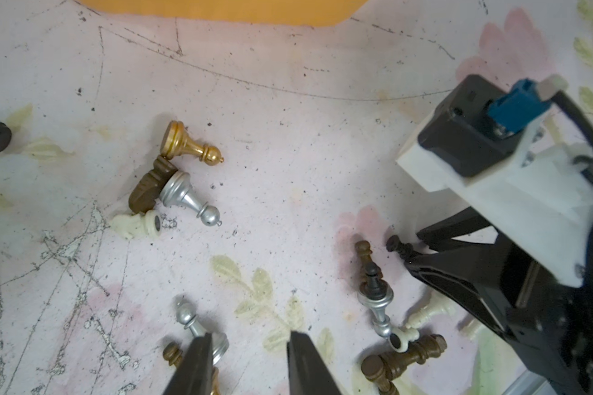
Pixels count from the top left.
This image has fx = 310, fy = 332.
left or right to line up w/ the brass-gold pawn at pixel 177,145?

Left!

Say whether the arm needs to shift left or right to align with the brown pawn at pixel 146,192.

Left.

With 5.6 cm more along my pointing direction, would I still be short of the brown pawn at pixel 146,192?

yes

Robot self-check: advance 6.6 cm in gripper direction; still short of the brass-gold pawn at pixel 177,145?

yes

